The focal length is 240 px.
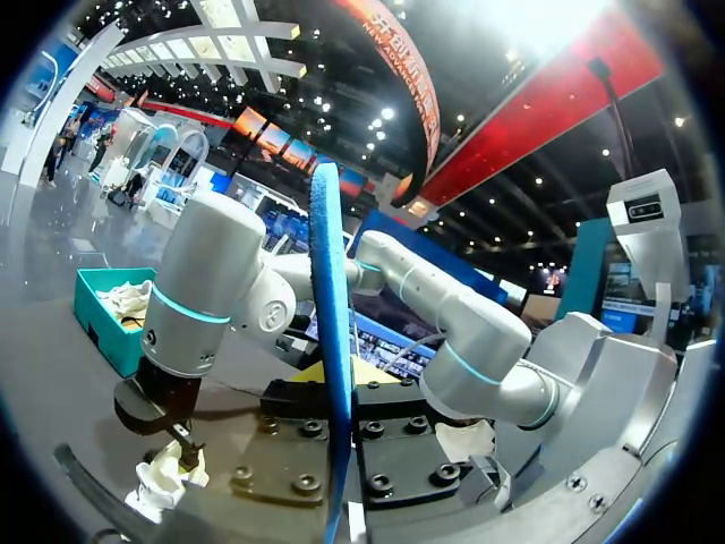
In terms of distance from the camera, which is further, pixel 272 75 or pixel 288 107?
pixel 288 107

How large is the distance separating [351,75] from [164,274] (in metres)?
5.771

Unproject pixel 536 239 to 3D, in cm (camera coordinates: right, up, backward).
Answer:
(584.1, 100.8, -603.1)

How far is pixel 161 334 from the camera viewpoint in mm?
168

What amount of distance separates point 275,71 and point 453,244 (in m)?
7.123

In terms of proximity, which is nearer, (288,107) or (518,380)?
(518,380)

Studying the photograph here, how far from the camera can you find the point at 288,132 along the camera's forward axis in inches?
251.09

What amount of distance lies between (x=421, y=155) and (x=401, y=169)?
1348 millimetres

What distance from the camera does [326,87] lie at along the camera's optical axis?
4.599 meters

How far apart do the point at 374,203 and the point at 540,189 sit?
4.862 metres

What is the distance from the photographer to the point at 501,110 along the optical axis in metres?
2.935

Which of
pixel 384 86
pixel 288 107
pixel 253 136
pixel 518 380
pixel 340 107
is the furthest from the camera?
pixel 253 136

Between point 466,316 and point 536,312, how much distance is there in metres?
7.240

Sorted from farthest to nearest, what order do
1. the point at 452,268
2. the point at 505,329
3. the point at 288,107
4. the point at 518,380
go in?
the point at 288,107, the point at 452,268, the point at 518,380, the point at 505,329

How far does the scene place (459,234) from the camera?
735.7cm

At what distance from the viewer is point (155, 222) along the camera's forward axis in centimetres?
385.3

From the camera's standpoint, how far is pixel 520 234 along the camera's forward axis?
6.344m

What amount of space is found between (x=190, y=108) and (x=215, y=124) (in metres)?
1.414

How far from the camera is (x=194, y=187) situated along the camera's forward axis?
479.4 centimetres

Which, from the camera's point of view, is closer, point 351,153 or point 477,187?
point 477,187

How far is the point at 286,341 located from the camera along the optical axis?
291.4cm

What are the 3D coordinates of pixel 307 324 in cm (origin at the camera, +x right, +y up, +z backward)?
(-70.5, -80.8, -351.9)

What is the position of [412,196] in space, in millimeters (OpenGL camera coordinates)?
(1702, 2164, -6608)
